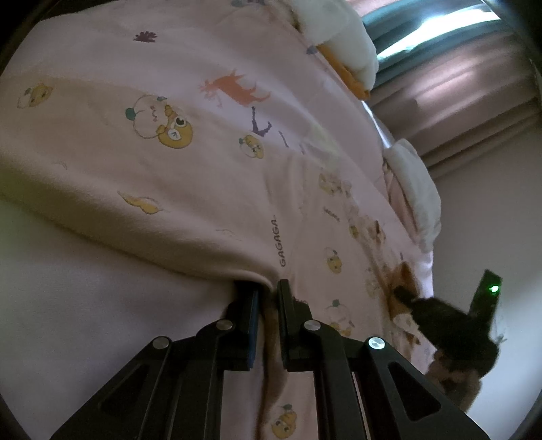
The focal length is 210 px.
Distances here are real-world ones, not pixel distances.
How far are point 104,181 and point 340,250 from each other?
0.177m

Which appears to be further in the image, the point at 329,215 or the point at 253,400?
the point at 329,215

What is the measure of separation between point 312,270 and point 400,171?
0.362 m

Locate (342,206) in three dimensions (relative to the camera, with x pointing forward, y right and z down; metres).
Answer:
(0.207, 0.076, -0.024)

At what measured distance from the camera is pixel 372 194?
0.291 meters

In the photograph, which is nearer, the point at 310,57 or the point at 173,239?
the point at 173,239

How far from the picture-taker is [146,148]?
86 mm

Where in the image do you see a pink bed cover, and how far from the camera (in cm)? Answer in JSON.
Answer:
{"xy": [192, 186], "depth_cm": 9.7}

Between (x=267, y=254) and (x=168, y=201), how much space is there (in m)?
0.058

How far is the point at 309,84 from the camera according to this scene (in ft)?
0.844

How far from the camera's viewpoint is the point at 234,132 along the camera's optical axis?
137 millimetres

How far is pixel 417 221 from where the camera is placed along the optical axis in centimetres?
37.8

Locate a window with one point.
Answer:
[437,30]

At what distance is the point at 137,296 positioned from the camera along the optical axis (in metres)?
0.066

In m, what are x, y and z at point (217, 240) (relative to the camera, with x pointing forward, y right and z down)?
(0.092, -0.022, 0.005)

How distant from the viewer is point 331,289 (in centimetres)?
15.3

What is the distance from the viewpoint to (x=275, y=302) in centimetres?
10.1

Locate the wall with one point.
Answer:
(480,237)

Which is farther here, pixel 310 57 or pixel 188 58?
pixel 310 57

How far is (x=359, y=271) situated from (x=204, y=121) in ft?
0.612
